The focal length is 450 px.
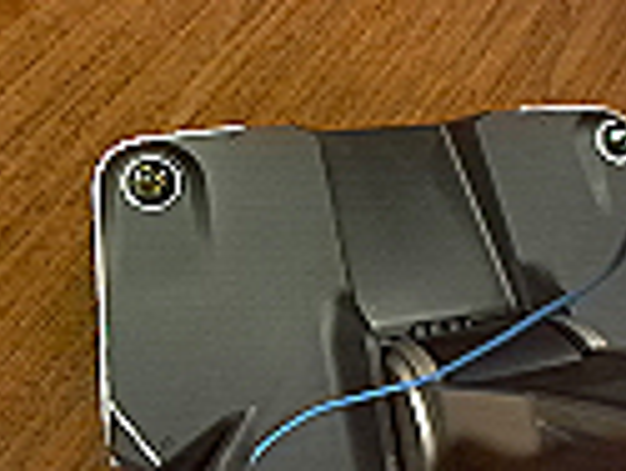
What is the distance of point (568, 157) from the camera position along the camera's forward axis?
543 millimetres

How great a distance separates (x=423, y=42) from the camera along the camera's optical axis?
2.873ft

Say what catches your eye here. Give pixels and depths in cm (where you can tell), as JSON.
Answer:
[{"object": "wooden floor", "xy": [7, 313], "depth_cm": 65.1}, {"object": "thin blue cable", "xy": [478, 353]}]

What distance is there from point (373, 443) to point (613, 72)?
3.205ft

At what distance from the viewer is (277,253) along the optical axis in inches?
17.27

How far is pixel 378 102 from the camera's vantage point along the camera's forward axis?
0.832 metres

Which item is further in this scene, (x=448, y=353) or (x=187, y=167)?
(x=187, y=167)

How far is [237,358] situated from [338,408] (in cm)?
9.8

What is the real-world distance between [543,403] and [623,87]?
98.2 centimetres

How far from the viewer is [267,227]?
445 mm

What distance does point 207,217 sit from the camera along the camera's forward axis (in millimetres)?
439

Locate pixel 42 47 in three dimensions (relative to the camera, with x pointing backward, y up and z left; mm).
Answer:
(-723, 299, 430)

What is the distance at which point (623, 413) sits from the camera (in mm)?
204

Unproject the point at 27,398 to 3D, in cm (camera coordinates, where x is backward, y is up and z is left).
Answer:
(-63.8, -22.9, 40.0)

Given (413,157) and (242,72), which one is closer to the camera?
(413,157)

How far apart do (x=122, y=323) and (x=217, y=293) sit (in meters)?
0.086

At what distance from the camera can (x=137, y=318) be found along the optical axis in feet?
1.326

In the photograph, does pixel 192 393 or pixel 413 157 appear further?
pixel 413 157
